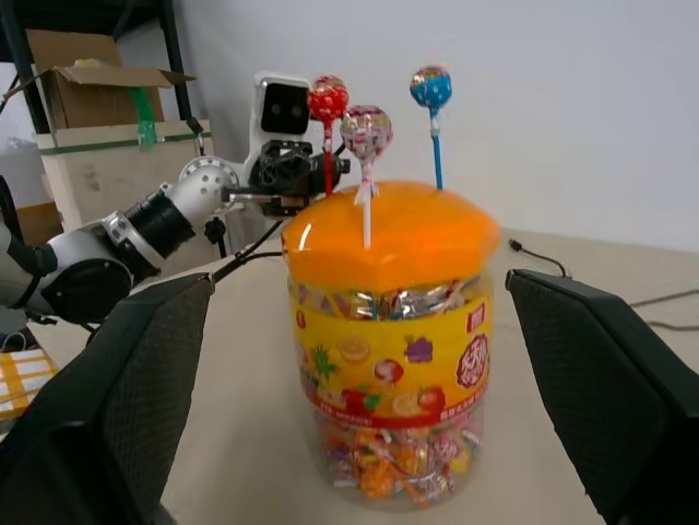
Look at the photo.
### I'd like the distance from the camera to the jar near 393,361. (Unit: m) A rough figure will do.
Roughly 0.23 metres from the viewpoint.

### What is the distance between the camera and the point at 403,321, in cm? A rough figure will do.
The point at 403,321 sits about 22 centimetres away.

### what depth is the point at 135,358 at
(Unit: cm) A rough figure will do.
Roughly 6 centimetres from the viewpoint.

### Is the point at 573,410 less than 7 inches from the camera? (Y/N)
Y

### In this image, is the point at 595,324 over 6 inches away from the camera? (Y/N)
N

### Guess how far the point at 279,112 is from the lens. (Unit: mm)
That's 348 millimetres.

